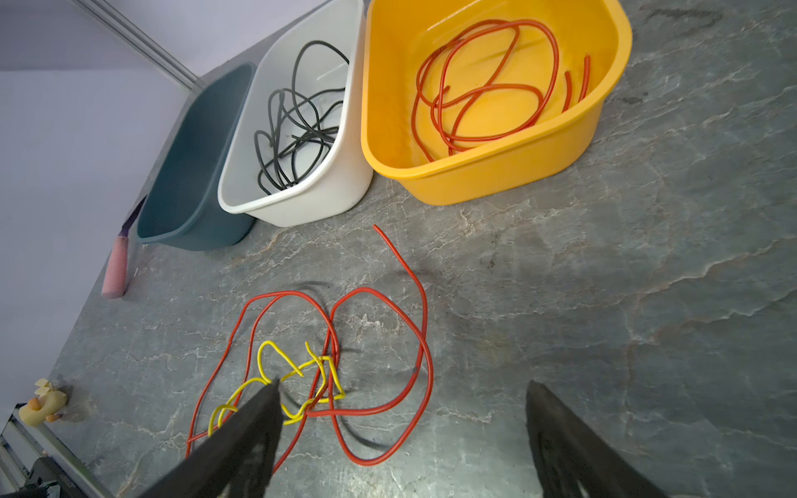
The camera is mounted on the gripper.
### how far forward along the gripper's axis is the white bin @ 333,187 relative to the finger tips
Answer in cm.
17.1 cm

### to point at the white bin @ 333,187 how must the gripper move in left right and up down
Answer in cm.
5.7 cm to the left; 1.7 cm up

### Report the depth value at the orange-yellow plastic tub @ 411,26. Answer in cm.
30.5 cm

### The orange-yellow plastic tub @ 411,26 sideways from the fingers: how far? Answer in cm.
1.3 cm to the right

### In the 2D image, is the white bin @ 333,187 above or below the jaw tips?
above

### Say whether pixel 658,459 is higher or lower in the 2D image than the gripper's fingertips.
lower

